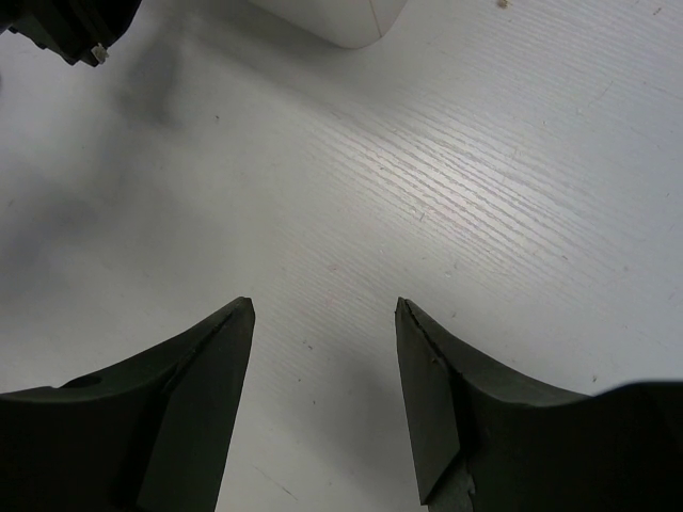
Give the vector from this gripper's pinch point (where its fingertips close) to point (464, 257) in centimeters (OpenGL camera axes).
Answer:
(7.7, 1.9, -9.3)

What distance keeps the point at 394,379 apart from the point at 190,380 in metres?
0.18

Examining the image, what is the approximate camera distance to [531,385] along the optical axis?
77 millimetres

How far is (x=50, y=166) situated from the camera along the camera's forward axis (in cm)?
31.4

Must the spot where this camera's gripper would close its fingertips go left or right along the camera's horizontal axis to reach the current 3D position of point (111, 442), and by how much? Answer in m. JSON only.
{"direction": "left", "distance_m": 0.026}

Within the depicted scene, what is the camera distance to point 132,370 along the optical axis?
82mm

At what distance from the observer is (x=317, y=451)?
0.872ft

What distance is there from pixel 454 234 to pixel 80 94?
0.29 meters

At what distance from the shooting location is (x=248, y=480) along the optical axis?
278 mm

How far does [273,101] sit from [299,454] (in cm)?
22.9

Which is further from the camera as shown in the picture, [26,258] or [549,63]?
[26,258]

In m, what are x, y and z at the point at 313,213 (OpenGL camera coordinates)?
(-0.018, 0.031, -0.264)

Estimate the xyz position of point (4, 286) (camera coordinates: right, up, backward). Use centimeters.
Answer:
(-26.7, -1.9, -32.7)

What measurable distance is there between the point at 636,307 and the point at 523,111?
0.12 meters

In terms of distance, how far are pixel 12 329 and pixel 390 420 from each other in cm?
30.2

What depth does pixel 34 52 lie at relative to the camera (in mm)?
315

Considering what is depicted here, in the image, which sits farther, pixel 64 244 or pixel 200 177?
pixel 64 244

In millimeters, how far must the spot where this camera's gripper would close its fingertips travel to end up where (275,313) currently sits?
128

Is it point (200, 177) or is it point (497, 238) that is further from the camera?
point (200, 177)

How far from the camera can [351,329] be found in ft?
0.85

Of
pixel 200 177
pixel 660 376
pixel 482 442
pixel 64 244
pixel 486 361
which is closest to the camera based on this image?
pixel 482 442

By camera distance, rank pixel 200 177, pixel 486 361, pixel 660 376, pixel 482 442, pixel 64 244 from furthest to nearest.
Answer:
pixel 64 244, pixel 200 177, pixel 660 376, pixel 486 361, pixel 482 442

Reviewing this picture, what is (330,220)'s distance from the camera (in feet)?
0.86

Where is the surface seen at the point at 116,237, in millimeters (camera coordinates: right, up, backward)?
(-163, 18, -300)

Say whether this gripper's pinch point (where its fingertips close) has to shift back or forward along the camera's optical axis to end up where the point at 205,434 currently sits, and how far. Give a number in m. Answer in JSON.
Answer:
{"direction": "back", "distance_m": 0.051}

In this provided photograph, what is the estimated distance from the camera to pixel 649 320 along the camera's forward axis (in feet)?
0.72

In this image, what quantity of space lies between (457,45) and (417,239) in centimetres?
11.5
